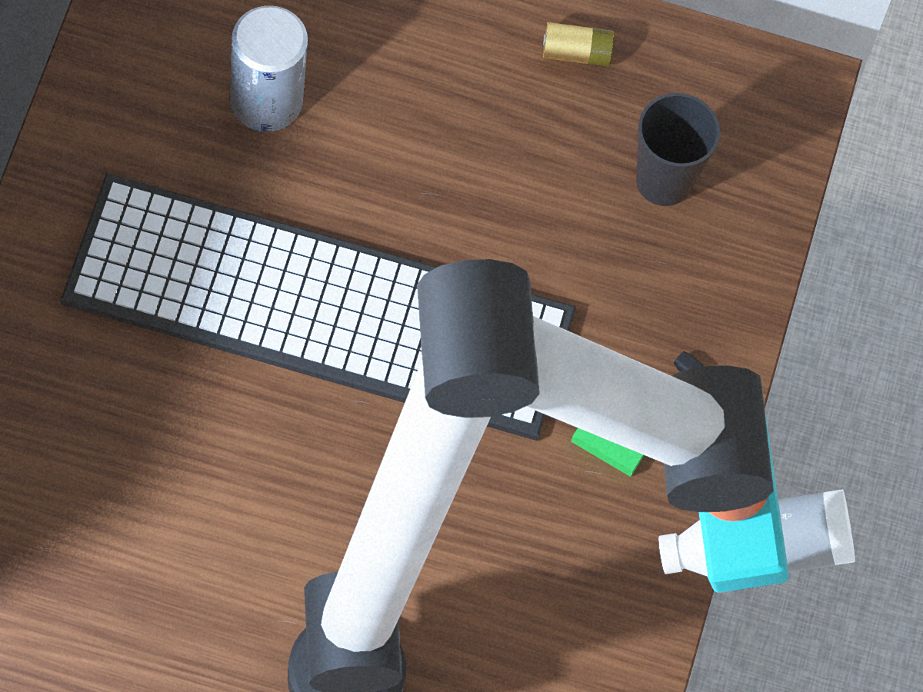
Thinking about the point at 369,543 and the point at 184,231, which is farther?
the point at 184,231

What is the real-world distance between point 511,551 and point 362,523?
0.42 m

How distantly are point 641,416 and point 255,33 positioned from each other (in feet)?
2.65

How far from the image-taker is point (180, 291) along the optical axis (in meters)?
3.05

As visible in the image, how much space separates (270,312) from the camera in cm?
304.9

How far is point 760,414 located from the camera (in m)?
2.44

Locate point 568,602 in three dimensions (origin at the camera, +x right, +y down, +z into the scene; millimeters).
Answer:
(91, 219, 2978)

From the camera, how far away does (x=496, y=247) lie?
3.11 metres

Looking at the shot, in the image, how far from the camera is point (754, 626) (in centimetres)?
393.7

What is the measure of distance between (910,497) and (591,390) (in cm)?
175.0

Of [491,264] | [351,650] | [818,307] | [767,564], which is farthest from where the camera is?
[818,307]

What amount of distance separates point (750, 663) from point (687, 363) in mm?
932

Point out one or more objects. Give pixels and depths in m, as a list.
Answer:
- block (608, 451): 3.021 m
- cup (674, 147): 3.137 m

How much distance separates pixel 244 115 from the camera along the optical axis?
3116 millimetres

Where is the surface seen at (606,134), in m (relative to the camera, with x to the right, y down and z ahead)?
(0.132, -0.192, 3.161)

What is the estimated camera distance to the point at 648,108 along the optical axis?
10.039 ft

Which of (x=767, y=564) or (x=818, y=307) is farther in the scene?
(x=818, y=307)

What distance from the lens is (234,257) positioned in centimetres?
306.4
